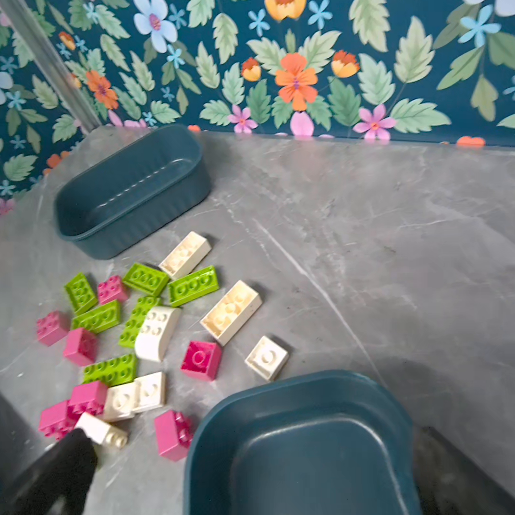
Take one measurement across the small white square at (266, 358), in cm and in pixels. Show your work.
Real size ≈ 3.3 cm
Edges: (256, 372), (277, 344)
Size in pixels = √((277 − 256)² + (372 − 344)²) = 35 px
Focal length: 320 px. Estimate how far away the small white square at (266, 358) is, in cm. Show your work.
Depth = focal length × real size ÷ size in pixels = 320 × 3.3 ÷ 35 = 30.2 cm
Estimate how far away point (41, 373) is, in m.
0.41
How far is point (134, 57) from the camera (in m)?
0.64
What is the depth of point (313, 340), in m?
0.33
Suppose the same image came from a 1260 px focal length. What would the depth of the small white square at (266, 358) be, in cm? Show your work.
Depth = focal length × real size ÷ size in pixels = 1260 × 3.3 ÷ 35 = 118.8 cm
